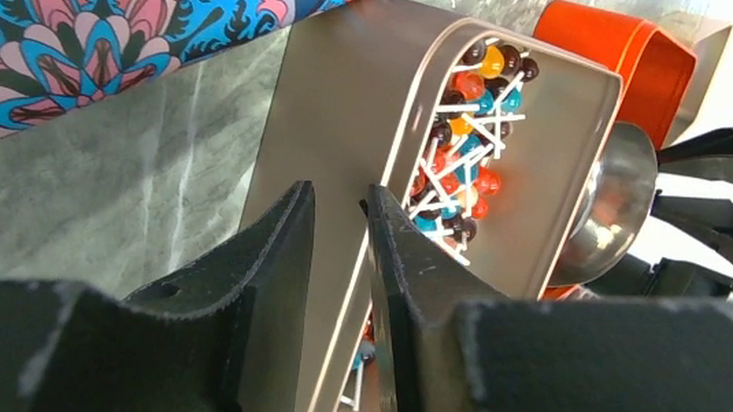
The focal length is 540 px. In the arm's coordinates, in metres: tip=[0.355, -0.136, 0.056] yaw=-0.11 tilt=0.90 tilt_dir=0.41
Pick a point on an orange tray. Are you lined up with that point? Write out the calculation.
Orange tray: pixel (655, 66)
Going straight down, the gripper lands at: (242, 141)
Offset right in the image ≈ 0.374 m
Offset up in the image ≈ -0.067 m (measured parallel to the ground, though from here the point appears above the landing spot)
Image right, in the arm's axes = (cos(yaw), sin(yaw)) = (cos(-0.11), sin(-0.11)) = (0.994, -0.110)
Image up, in the arm's axes = (-sin(yaw), cos(yaw)) = (0.110, 0.994)
Move = offset right × image right + offset up × image up = 0.374 × (0.994, -0.110) + (-0.067) × (0.110, 0.994) = (0.364, -0.108) m
Goal = tip + move = (0.355, -0.136) + (0.364, -0.108) = (0.719, -0.244) m
Length of the move = √(0.364² + (-0.108)²) = 0.380 m
Lined up (within 0.02 m)? 0.380 ≥ 0.02, so no
